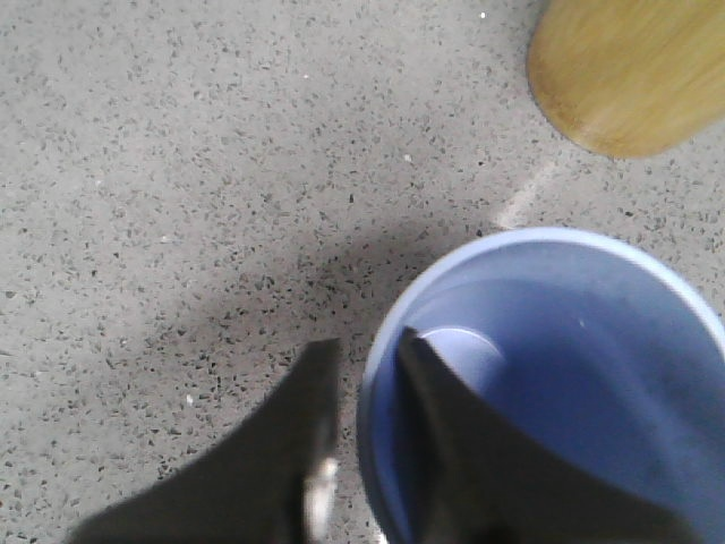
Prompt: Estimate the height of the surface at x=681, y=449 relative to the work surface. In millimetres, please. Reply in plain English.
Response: It's 89 millimetres up.

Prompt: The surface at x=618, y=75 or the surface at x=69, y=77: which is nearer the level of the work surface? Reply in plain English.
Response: It's the surface at x=69, y=77.

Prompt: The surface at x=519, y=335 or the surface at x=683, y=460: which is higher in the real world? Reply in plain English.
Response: It's the surface at x=683, y=460.

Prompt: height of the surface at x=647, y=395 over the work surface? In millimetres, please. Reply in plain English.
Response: It's 80 millimetres up.

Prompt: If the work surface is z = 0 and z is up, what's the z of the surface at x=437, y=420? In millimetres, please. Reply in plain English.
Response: It's 126 millimetres up.

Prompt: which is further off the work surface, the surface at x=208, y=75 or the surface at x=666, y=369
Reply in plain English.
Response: The surface at x=666, y=369 is higher.

